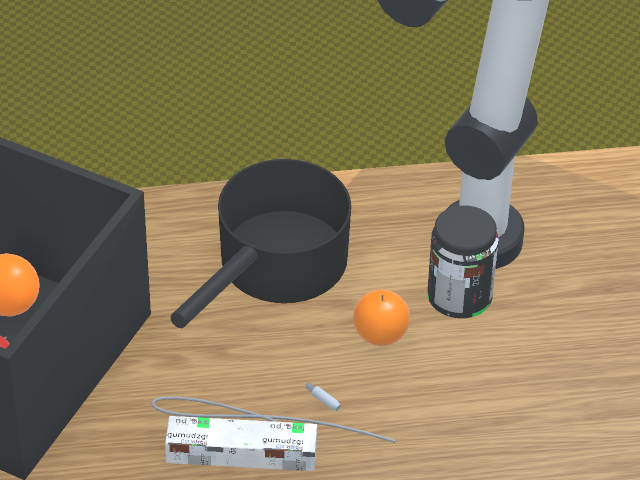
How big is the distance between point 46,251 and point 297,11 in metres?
1.806

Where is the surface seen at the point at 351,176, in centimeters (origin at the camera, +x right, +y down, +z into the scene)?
(4.3, -8.6, 303.2)

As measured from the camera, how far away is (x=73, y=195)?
108.12 inches

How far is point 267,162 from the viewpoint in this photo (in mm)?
2913

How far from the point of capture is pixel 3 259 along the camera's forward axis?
2.804 metres

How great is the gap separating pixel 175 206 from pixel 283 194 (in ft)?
0.486

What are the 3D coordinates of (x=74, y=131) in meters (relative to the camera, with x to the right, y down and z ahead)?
(-0.471, -0.208, 4.311)

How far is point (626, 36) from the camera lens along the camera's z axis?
452.7cm

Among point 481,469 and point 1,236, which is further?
point 1,236

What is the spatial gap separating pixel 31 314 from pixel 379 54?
1.764m

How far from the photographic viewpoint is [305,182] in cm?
293.7

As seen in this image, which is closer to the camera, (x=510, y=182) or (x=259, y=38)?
(x=510, y=182)

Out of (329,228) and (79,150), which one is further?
(79,150)

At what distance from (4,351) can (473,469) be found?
584 millimetres

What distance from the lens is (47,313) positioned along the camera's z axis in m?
2.562

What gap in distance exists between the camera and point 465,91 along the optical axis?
4.406 meters

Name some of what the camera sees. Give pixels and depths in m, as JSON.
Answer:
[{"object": "pot", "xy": [278, 235], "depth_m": 2.948}, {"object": "plug", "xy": [323, 397], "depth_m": 2.747}]

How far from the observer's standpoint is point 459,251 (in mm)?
2766
